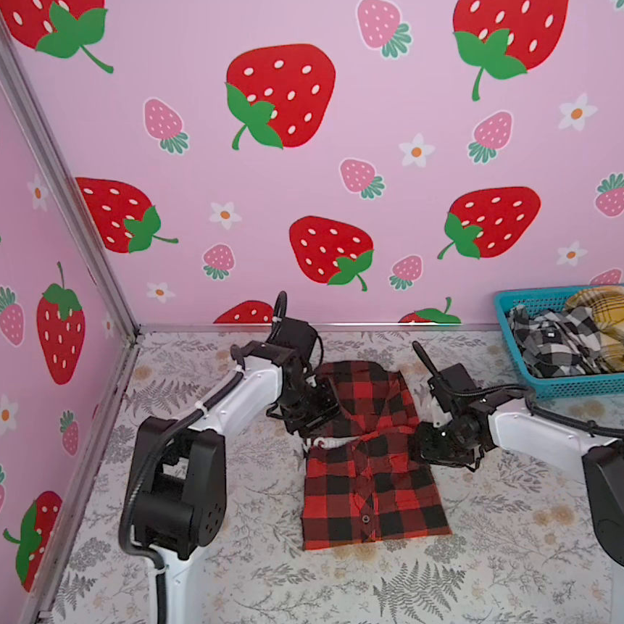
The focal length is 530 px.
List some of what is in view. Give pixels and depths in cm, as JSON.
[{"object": "black white plaid shirt", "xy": [566, 343], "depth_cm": 107.5}, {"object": "teal plastic basket", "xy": [572, 340], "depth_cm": 108.2}]
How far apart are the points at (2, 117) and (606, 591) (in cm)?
123.0
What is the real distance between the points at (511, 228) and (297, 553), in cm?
74.5
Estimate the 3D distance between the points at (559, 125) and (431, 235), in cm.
29.7
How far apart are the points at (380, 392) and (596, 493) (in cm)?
58.0
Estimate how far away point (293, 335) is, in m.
0.814
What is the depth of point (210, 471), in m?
0.541
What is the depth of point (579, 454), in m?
0.570
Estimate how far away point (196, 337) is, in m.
1.216
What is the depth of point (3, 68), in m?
0.803
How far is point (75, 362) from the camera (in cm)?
105.4
